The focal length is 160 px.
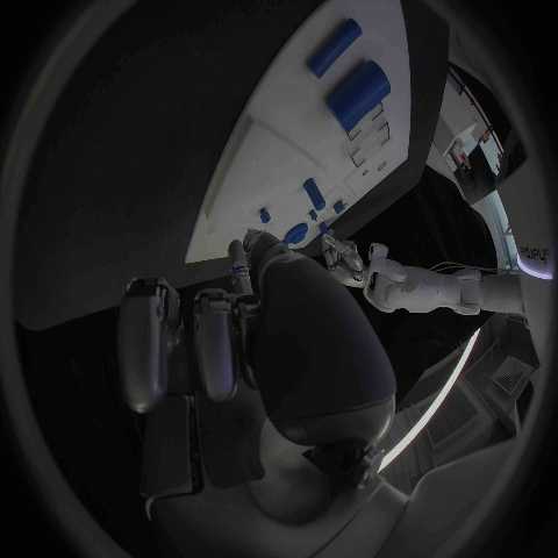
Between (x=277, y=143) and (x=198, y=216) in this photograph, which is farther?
(x=198, y=216)

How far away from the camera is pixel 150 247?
18.1 cm

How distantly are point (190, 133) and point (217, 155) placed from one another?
37 millimetres

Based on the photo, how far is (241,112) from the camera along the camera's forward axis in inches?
4.29

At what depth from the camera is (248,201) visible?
185mm

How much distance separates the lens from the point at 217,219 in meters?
0.183

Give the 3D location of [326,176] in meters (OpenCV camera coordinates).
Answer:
(0.077, -0.124, 0.209)

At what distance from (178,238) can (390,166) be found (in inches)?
17.59

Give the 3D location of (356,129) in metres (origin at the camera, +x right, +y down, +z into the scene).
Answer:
(0.103, -0.152, 0.147)

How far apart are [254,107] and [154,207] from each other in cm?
13.6

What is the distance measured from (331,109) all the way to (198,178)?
0.492 feet

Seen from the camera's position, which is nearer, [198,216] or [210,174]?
[210,174]

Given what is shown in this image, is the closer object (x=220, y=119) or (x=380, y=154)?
(x=220, y=119)

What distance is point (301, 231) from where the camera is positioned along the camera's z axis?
358 millimetres

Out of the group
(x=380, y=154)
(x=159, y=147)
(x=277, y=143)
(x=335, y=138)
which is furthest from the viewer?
(x=380, y=154)

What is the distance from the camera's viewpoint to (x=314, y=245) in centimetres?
60.0

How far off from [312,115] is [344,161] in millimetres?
112

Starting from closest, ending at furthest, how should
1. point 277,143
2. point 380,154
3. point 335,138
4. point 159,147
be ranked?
point 159,147 → point 277,143 → point 335,138 → point 380,154

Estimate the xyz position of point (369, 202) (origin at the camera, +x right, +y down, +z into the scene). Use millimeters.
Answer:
(316, -204, 445)

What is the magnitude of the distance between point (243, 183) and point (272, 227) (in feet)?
0.466

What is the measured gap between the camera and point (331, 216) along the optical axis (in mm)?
398

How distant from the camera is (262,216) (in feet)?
0.701

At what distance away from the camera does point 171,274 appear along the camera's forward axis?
0.266 meters
